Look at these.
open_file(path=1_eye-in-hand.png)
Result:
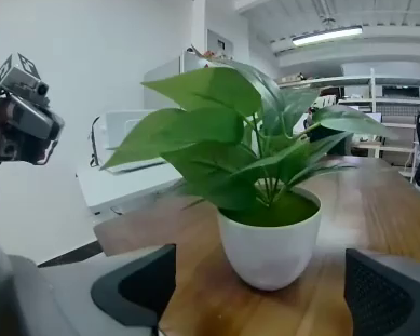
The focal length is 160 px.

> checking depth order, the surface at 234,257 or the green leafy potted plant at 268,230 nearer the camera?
green leafy potted plant at 268,230
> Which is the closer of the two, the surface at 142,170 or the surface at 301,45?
surface at 142,170
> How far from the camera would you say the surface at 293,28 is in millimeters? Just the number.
2236
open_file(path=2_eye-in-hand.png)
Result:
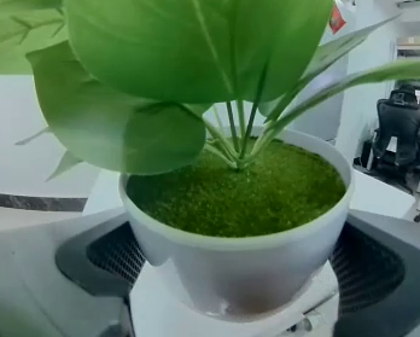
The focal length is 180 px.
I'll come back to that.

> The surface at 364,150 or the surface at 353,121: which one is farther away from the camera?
surface at 364,150
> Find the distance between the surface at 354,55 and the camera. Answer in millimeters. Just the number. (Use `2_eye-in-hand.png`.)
1181
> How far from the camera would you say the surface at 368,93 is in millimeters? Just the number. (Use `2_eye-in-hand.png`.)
1504
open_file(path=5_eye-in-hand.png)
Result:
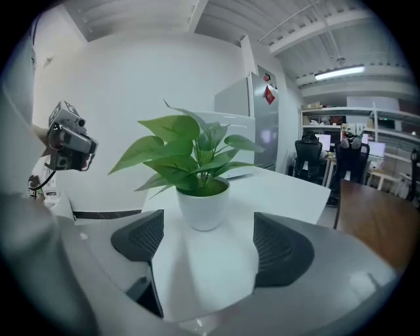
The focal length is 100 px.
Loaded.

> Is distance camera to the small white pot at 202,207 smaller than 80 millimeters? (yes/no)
no
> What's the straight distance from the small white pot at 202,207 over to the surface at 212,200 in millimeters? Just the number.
18
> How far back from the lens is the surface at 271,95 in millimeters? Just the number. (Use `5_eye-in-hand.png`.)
740
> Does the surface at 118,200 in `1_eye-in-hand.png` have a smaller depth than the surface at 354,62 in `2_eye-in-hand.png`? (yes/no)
yes
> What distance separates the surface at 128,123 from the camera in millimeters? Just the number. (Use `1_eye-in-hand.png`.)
678
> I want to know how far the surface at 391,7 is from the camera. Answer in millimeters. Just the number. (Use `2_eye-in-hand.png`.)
1204
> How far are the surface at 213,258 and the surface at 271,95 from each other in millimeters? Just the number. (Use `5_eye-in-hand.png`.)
1179
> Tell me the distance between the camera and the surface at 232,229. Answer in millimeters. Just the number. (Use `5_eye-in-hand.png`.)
160
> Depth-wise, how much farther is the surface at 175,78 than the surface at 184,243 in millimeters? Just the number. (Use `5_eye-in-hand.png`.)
777
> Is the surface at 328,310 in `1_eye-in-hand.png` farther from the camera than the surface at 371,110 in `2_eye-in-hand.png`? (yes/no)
no
